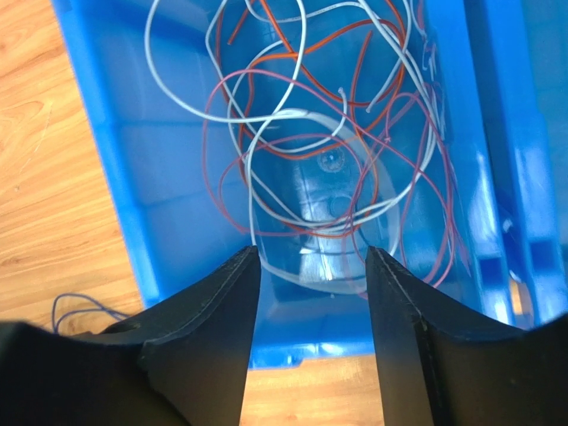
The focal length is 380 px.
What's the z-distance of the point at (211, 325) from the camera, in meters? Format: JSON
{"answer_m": 0.086}
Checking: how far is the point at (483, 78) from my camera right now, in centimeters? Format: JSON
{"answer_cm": 11.9}
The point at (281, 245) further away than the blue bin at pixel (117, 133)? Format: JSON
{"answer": true}
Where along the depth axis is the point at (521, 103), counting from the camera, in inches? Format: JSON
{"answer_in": 4.5}
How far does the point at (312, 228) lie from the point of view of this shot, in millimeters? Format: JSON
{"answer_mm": 258}
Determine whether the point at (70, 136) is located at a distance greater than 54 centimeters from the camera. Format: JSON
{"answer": false}
